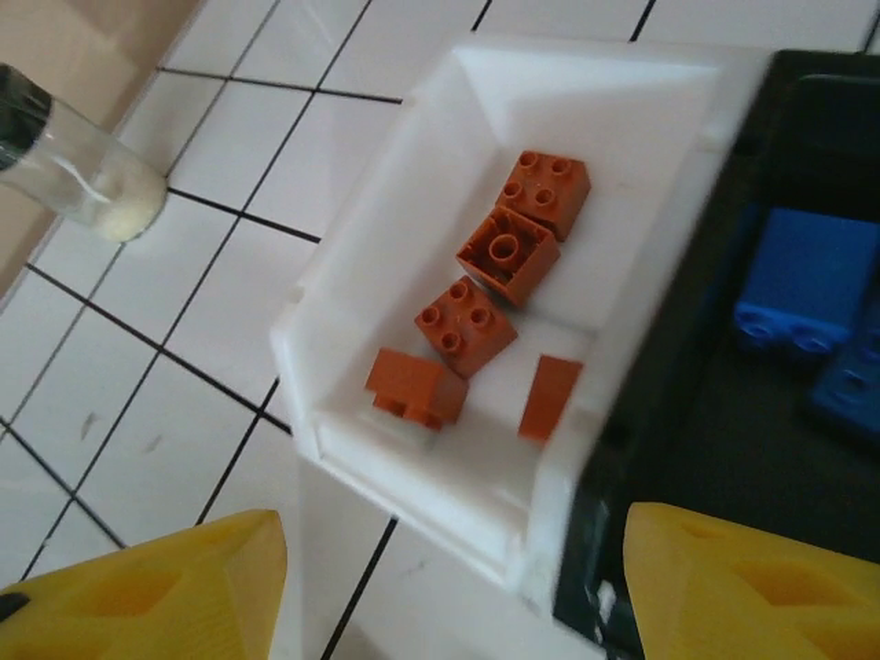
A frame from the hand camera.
Suppose the white tray at 649,113 moved straight down the image without any sideways drift. Would it end up in the left half of the frame?
Answer: no
If the black tray at 710,433 gets towed away from the middle of the image, which side goes first, right or left?
Answer: right
